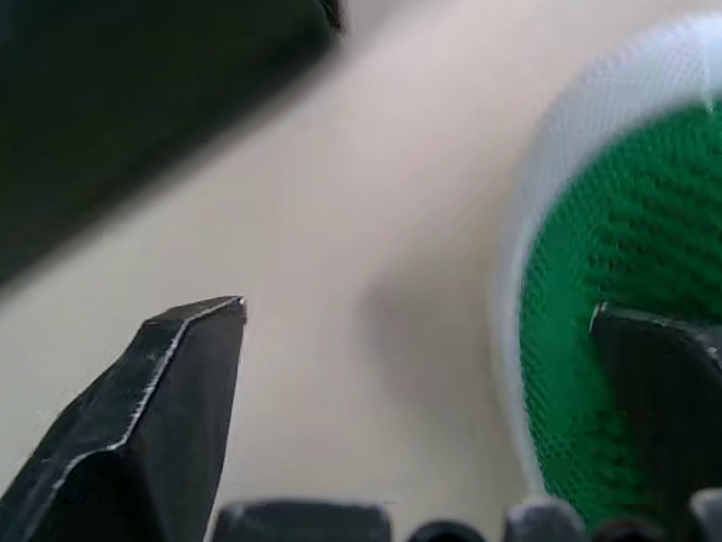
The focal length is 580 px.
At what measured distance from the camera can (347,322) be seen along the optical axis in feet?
0.408

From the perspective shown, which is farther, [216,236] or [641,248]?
[216,236]

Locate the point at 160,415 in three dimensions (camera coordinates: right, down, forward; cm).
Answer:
(-2.3, 1.7, 6.6)

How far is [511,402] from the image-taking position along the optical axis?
4.13 inches

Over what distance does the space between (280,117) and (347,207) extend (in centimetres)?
2.7

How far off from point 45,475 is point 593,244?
0.286 ft

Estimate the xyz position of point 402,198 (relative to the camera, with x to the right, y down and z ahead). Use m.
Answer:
(0.009, -0.015, 0.125)

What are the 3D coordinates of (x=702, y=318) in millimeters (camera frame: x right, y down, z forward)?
(56, 8, 92)

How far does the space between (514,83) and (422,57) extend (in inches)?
0.82

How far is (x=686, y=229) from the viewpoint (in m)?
0.093

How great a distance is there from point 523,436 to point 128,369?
0.228ft

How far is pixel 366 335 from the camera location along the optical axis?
4.84 inches

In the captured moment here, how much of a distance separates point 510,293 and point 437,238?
2.4 cm

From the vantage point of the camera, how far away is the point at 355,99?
13.0cm

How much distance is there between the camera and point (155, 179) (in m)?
0.139

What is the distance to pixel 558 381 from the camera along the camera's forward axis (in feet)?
0.330

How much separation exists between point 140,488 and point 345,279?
0.234ft

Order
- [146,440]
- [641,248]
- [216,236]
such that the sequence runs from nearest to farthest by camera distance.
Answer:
[146,440]
[641,248]
[216,236]

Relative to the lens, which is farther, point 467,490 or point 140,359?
point 467,490

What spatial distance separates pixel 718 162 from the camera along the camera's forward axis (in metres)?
0.092

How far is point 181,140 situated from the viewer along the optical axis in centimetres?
13.2

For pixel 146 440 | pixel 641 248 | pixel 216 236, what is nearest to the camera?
pixel 146 440

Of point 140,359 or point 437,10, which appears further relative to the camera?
point 437,10
